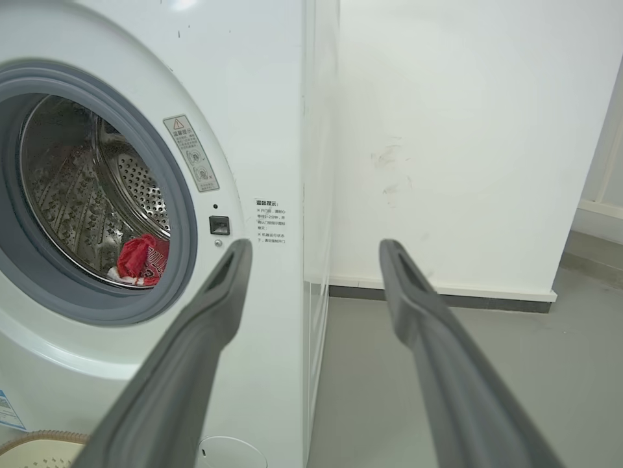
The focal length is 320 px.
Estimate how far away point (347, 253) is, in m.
1.039
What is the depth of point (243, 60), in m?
0.279
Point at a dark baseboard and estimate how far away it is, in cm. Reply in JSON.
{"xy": [339, 291], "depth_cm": 109.2}
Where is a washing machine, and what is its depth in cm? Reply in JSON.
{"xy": [117, 124], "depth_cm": 33.1}
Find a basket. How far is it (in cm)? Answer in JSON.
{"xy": [45, 449], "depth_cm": 46.7}
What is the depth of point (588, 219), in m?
1.316
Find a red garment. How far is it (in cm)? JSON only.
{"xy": [143, 257], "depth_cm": 54.3}
